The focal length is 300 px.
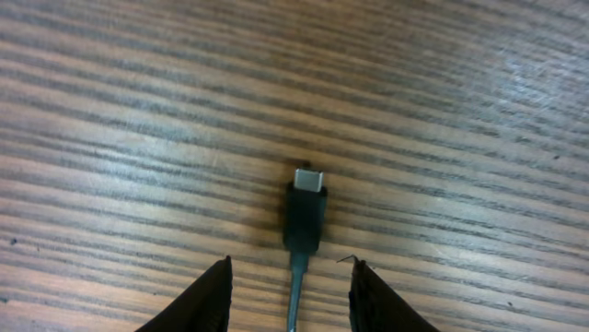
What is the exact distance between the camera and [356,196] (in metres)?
0.094

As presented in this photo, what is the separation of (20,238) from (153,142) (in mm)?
71

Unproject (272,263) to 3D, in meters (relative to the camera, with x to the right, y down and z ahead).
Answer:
(-0.007, 0.036, 0.110)

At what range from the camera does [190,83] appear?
79 millimetres

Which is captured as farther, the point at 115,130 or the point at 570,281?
the point at 570,281

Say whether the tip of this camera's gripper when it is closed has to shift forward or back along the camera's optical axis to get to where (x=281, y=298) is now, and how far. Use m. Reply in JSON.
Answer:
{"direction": "forward", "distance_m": 0.024}

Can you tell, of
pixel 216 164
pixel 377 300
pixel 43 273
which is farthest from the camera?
pixel 43 273

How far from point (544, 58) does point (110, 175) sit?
0.125 metres

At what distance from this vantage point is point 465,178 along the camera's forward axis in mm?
90

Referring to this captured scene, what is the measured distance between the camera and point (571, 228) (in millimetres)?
97

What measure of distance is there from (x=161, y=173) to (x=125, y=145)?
13 mm

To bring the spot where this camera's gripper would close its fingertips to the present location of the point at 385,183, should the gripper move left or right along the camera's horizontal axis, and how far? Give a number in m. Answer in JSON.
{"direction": "right", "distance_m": 0.029}

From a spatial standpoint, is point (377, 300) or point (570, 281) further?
point (570, 281)

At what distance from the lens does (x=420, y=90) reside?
7.8cm

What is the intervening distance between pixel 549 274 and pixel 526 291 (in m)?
0.011

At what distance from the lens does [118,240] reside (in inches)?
4.24

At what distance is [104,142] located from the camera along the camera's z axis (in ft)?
0.291

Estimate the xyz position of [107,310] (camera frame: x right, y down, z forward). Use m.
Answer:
(-0.080, 0.063, 0.128)

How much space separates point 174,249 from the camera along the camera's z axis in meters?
0.109

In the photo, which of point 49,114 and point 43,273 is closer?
point 49,114

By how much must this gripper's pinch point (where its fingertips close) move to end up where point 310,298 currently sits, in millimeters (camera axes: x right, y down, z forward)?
(8, 18, 24)

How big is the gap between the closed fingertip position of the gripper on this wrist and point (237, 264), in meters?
0.026

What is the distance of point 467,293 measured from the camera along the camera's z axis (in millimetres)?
114

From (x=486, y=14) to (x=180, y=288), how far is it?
0.436ft

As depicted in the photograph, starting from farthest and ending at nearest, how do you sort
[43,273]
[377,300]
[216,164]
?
1. [43,273]
2. [216,164]
3. [377,300]

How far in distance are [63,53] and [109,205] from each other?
49 millimetres

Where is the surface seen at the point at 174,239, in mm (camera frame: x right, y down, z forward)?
(-42, 26, 106)
